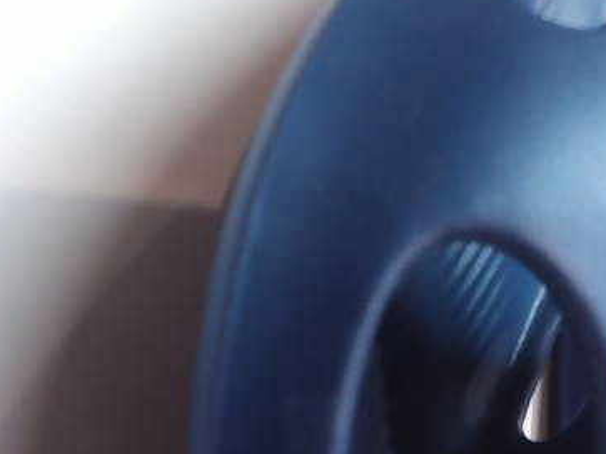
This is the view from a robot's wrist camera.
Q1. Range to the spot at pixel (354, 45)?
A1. 0.092 metres

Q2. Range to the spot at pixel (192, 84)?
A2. 0.142 metres

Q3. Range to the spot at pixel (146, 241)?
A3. 0.129 metres

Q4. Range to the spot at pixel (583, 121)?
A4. 0.095 metres

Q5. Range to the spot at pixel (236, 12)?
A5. 0.152 metres

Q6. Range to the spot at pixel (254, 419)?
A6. 0.085 metres

